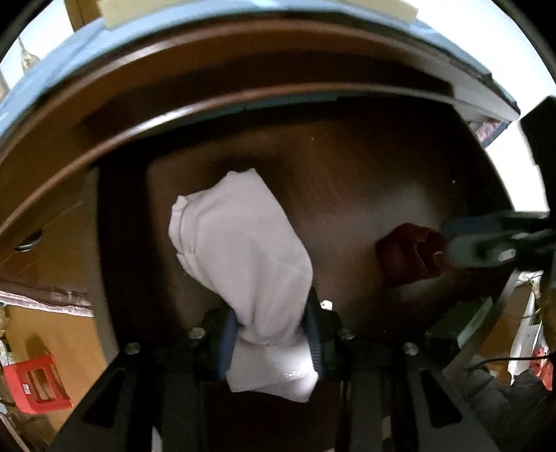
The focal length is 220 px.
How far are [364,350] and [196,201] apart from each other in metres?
0.108

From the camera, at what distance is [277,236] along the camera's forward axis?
11.2 cm

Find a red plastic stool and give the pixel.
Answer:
(33,382)

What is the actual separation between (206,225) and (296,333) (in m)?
0.071

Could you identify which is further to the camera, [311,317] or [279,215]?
[279,215]

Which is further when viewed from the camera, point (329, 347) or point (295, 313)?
point (295, 313)

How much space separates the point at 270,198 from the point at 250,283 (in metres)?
0.048

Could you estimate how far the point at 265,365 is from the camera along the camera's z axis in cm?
9.6

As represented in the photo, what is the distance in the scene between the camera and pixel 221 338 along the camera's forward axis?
73 mm

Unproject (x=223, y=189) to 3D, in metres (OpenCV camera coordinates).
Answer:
(-0.030, -0.020, 0.115)

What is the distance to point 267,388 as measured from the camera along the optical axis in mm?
92

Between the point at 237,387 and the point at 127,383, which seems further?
the point at 237,387

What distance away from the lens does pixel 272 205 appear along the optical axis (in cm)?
11.9

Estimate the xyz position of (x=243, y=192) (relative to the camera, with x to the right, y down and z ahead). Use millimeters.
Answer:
(-19, -18, 116)

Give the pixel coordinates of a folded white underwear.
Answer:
(242, 244)

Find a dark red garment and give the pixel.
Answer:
(405, 258)

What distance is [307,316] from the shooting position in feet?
0.315

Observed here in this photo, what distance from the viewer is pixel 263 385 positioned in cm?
9.0

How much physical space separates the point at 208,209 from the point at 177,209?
0.024 metres

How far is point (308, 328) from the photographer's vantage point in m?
0.091
